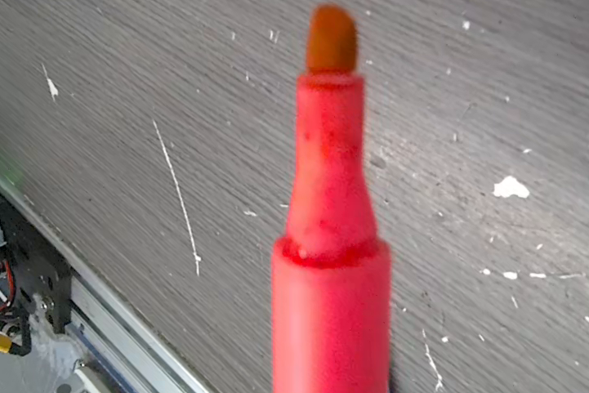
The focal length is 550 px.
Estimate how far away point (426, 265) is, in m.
0.203
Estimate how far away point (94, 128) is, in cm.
31.5
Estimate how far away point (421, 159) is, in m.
0.192
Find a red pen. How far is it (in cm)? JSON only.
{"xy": [331, 253], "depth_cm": 6.1}
